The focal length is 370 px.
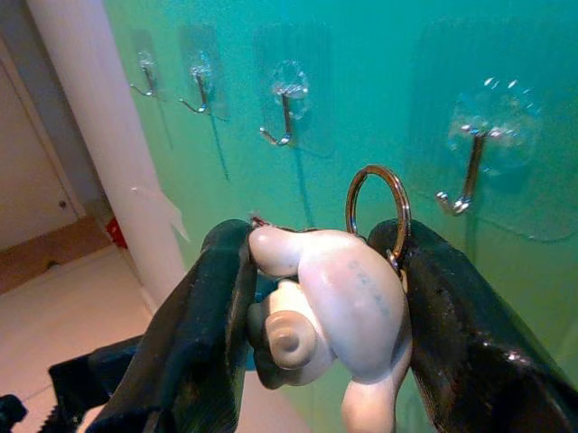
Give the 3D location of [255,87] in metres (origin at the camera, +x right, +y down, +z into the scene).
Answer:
(-0.017, -0.063, 0.185)

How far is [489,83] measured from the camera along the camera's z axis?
9.8cm

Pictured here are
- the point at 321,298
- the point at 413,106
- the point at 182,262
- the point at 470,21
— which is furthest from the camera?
the point at 182,262

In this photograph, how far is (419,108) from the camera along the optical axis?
0.380 ft

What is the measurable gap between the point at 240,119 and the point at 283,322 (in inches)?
6.18

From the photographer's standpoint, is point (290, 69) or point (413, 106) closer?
point (413, 106)

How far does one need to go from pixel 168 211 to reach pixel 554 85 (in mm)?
428

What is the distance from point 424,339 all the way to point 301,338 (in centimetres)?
2.4

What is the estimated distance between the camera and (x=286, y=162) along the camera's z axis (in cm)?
18.9

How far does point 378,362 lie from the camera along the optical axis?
0.071 metres

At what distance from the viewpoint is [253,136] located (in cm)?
20.5

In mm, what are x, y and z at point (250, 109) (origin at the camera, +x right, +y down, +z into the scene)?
(-21, -55, 197)

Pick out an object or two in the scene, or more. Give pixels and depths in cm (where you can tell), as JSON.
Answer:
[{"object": "metal ring", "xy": [377, 203]}, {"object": "white figurine fob", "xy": [334, 307], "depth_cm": 7.2}]

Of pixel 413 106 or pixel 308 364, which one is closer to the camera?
pixel 308 364

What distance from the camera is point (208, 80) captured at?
0.222 metres

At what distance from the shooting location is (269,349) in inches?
3.00

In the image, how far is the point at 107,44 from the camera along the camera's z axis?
0.386 metres
